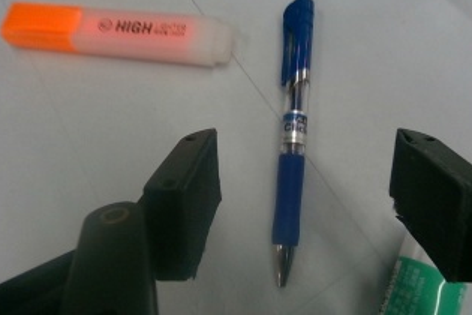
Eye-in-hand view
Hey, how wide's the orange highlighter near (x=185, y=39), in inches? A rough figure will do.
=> 1
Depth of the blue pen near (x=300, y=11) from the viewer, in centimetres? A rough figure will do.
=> 17
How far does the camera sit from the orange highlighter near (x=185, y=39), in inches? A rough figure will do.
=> 6
